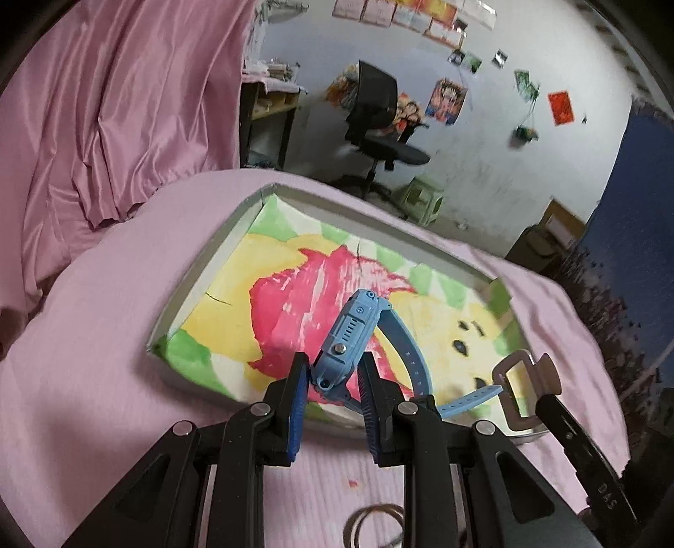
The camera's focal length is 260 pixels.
From where the picture was taken, the blue watch @ x=350, y=337 is about 10.5 centimeters away.
The extra depth of the shallow tray @ x=202, y=287 over the point at x=357, y=511 is 5.8 centimeters.
The estimated distance from the watch strap @ x=421, y=367 to the point at x=357, y=511 is 9.9 centimeters.
From where the picture was taken, the point at x=218, y=420 is about 12.7 centimeters away.
